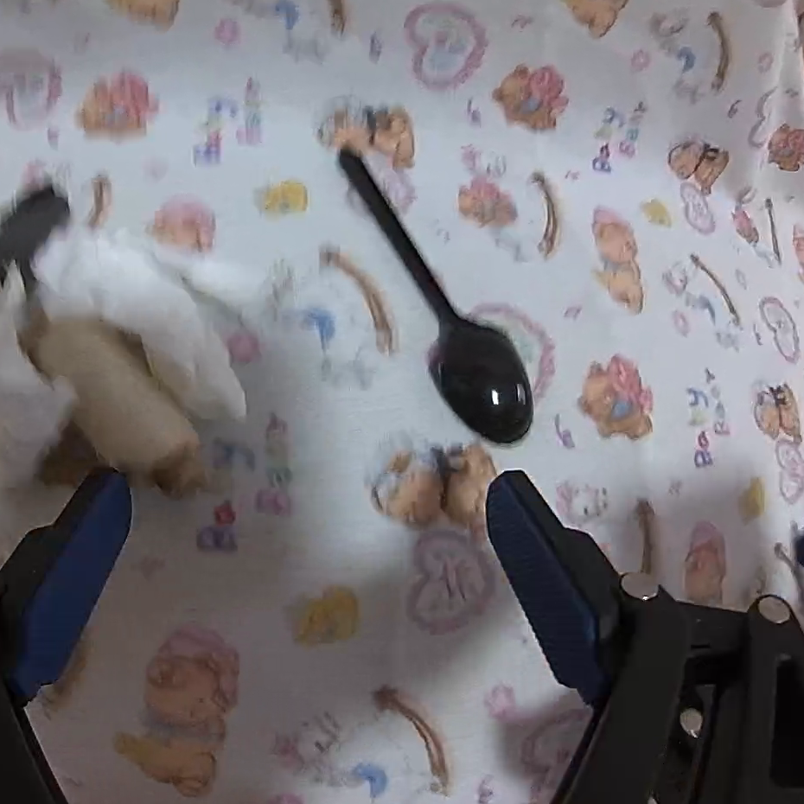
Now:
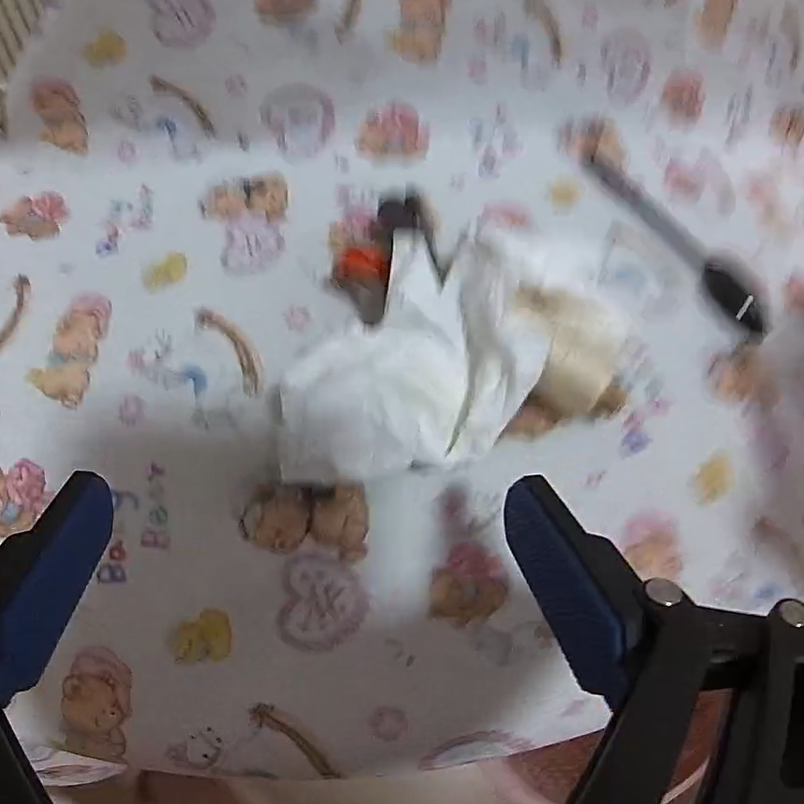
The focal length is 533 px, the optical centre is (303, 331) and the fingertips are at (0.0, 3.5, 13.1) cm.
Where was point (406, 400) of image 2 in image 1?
out of view
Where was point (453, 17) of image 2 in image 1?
out of view
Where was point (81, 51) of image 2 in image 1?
out of view
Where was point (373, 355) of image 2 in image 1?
out of view
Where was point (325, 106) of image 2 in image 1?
[52, 72]
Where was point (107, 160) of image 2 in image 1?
out of view
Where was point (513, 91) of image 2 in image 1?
[273, 63]
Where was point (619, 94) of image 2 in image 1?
[429, 79]
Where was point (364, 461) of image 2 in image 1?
out of view
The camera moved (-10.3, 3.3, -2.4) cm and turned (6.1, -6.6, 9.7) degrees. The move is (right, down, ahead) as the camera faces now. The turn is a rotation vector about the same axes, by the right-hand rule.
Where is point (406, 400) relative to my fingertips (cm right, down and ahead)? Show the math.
Same point in image 1: out of view, so can't triangulate
Estimated depth ≈ 13.8 cm
Right of the camera = (x - centre x) · depth / focal length = (406 - 303) · 13.8 / 533 = 2.7 cm
Down from the camera = (y - centre y) · depth / focal length = (400 - 331) · 13.8 / 533 = 1.8 cm
Offset = (right, down, depth) - fingertips = (2.7, 1.8, 13.8) - (0.0, 3.5, 13.1) = (2.7, -1.7, 0.7) cm
Between the fingers? maybe
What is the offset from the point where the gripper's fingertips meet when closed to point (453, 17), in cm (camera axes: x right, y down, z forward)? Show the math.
Same point in image 1: out of view, so can't triangulate
Estimated depth ≈ 19.2 cm
Right of the camera ≈ 6.4 cm
Down from the camera ≈ -13.4 cm
Offset = (right, down, depth) - fingertips = (6.4, -13.4, 19.2) - (0.0, 3.5, 13.1) = (6.4, -16.9, 6.1) cm
Between the fingers? no
